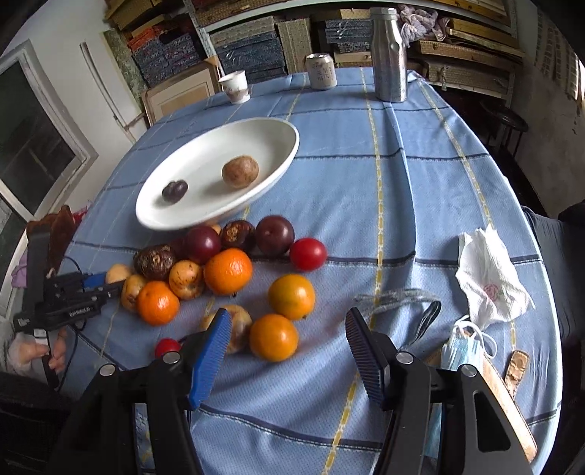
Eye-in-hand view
- Distance of the brownish fruit seen at (237, 324) from the lens?
[A] 10.8 inches
[B] 17.2 inches
[C] 6.8 inches
- [C] 6.8 inches
- Please report the distance between the lens and pixel (454, 351).
[A] 3.1 inches
[B] 4.6 inches
[C] 2.2 inches
[D] 1.5 inches
- [B] 4.6 inches
- What distance is the orange seen at (274, 337) from the camera at?
[A] 6.1 inches
[B] 13.4 inches
[C] 29.1 inches
- [A] 6.1 inches
- Give the depth of pixel (382, 224) relative to the camera.
[A] 9.0 inches
[B] 13.8 inches
- [A] 9.0 inches
- Quick one: depth of pixel (179, 71)?
[A] 389.0 inches
[B] 46.0 inches
[C] 93.8 inches
[D] 191.0 inches
- [B] 46.0 inches
- Please tell me whether pixel (116, 200) or pixel (345, 66) is farther from the camera.
[A] pixel (116, 200)
[B] pixel (345, 66)
- [B] pixel (345, 66)
- Is pixel (389, 145) nearer than 6 inches to the camera or not?
[A] Yes
[B] No
- [B] No
- Report the depth value at pixel (312, 102).
[A] 26.2 inches
[B] 17.4 inches
- [B] 17.4 inches
